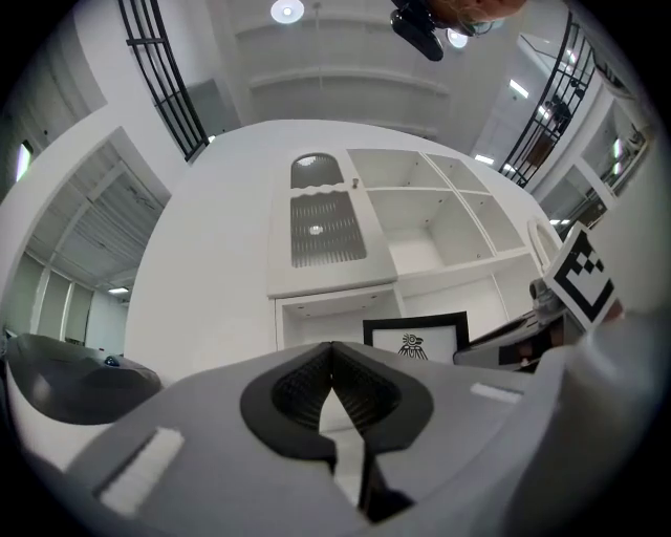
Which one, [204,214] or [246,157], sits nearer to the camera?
[204,214]

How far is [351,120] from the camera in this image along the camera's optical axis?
3191 mm

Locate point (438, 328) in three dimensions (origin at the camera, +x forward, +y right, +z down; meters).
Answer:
(0.171, 0.133, 0.079)

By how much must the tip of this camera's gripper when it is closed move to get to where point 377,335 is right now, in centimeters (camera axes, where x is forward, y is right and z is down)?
(12.4, 6.3, 5.6)

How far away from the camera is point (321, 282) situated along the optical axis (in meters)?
0.336

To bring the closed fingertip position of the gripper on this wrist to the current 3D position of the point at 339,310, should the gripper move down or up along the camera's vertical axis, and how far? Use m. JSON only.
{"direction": "down", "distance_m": 0.093}

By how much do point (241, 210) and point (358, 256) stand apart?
0.789 meters

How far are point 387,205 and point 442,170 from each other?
56.4 centimetres

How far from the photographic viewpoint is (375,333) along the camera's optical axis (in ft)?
0.778

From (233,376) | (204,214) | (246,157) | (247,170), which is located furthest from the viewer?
(246,157)

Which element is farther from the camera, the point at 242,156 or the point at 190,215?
the point at 242,156

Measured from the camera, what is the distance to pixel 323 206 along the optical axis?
1.453 feet

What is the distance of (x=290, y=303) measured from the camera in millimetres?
332

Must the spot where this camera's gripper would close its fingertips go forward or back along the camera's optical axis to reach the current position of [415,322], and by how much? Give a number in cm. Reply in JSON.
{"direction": "forward", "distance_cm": 8.7}

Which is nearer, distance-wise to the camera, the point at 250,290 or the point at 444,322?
the point at 444,322

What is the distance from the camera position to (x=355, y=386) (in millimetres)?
78

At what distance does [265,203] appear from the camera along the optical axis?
2.689 feet

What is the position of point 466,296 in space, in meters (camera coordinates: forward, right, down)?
(0.576, 0.590, 0.134)

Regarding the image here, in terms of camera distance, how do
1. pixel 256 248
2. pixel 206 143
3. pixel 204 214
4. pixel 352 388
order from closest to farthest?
1. pixel 352 388
2. pixel 256 248
3. pixel 204 214
4. pixel 206 143

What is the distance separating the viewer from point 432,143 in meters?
1.317

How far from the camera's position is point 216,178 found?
3.270 feet

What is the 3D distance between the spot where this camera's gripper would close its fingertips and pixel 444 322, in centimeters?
14.4

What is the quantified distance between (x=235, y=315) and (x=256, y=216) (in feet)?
1.681

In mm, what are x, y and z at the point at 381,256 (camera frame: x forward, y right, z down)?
(364, 113, -23)

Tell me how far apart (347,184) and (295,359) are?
520 millimetres

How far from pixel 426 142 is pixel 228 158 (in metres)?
2.033

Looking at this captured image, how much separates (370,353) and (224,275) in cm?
75.0
